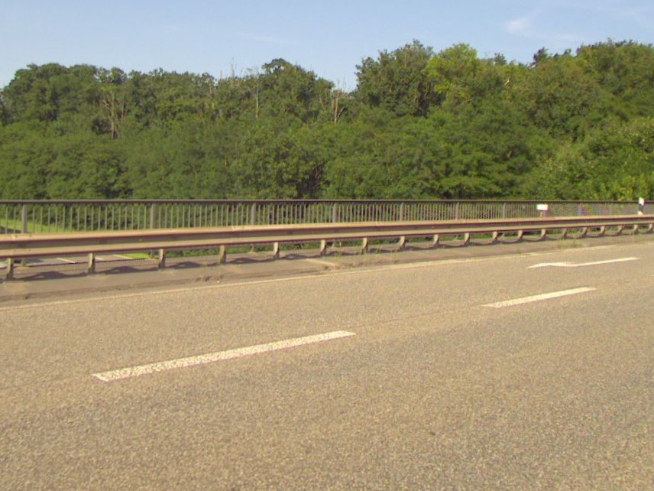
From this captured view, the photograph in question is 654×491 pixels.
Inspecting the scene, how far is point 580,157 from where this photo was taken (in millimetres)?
48817

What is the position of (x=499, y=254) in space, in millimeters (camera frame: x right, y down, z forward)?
(3674, 152, 17635)

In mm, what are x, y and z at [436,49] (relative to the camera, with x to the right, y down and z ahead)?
(11092, -19587, 80437)

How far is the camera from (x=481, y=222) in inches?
740

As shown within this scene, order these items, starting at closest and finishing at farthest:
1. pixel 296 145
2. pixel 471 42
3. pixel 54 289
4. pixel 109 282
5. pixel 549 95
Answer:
1. pixel 54 289
2. pixel 109 282
3. pixel 296 145
4. pixel 549 95
5. pixel 471 42

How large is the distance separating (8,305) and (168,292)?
225 centimetres

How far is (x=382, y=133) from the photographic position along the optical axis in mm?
61254

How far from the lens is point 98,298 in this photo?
9291mm

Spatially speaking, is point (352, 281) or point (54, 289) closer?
point (54, 289)

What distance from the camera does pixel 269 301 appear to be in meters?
9.62

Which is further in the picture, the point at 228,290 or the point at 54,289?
the point at 228,290

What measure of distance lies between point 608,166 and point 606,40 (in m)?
37.6

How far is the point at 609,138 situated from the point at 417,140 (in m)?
13.0

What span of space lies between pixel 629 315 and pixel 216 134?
64.6 meters

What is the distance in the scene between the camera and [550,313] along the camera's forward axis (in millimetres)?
9621

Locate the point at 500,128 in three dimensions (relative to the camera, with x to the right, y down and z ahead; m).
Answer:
(12.82, -8.67, 60.24)

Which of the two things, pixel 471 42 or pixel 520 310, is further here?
pixel 471 42

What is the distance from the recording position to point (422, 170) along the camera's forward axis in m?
57.1

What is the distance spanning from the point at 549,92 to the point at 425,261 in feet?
196

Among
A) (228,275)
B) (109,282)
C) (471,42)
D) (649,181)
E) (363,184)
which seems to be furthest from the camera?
(471,42)

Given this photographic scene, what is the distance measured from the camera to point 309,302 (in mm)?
9651

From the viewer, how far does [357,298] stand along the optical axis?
10.2 metres

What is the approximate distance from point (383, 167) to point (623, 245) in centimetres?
3681
